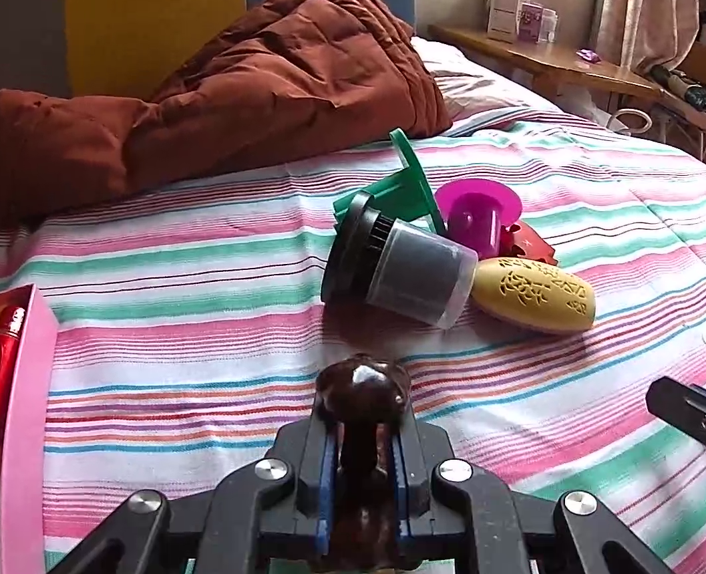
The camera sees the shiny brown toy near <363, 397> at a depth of 9.5 centimeters.
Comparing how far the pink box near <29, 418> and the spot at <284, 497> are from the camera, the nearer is the spot at <284, 497>.
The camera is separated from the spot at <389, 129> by 36.0 centimeters.
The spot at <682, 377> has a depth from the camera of 17.7 centimeters.
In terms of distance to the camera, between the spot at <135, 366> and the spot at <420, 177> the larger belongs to the spot at <420, 177>.
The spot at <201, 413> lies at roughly 15.9 centimeters from the camera.
